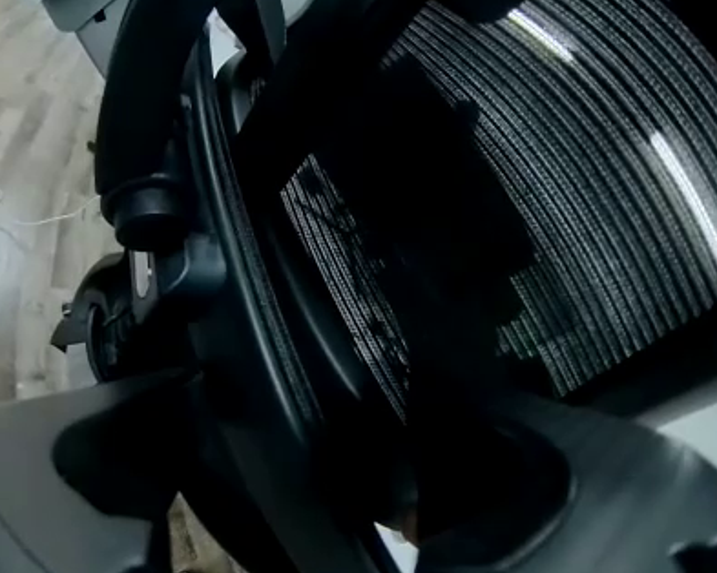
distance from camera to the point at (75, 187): 75.5cm
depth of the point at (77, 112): 79.3cm
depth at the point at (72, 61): 76.3cm
